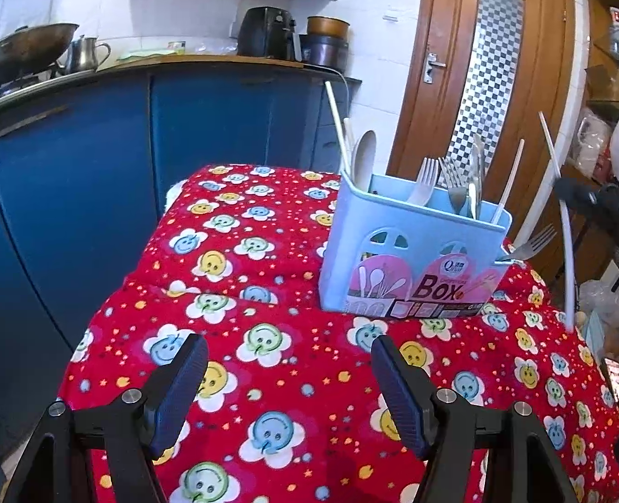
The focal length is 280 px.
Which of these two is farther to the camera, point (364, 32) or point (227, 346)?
point (364, 32)

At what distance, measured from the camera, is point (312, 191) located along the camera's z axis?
17.17 inches

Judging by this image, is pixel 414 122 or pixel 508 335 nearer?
pixel 508 335

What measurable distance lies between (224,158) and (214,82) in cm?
24.8

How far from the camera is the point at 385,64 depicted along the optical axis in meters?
1.27

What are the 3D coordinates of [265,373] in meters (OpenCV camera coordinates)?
(-0.030, 0.085, 0.184)

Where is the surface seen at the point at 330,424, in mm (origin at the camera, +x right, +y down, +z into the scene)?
(15, 112, 159)

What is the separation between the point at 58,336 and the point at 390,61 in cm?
181.1

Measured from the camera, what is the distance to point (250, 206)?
373 mm

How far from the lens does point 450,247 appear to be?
0.690 ft

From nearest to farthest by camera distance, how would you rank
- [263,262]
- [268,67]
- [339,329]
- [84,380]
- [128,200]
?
[84,380] < [339,329] < [263,262] < [128,200] < [268,67]

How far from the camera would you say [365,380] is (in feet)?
0.63

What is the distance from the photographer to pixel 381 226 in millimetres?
202

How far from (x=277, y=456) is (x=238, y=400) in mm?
46

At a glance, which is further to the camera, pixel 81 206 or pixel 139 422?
pixel 81 206

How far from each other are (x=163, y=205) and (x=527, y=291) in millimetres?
812

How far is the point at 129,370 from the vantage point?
0.518 feet

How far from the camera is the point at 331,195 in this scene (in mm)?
437

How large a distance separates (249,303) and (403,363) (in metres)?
0.17

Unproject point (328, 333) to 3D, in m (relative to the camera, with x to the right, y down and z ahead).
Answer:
(0.015, 0.066, 0.221)

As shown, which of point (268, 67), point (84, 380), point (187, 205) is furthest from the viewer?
point (268, 67)

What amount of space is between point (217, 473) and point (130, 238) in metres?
0.65

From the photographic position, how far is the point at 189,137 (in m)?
0.65
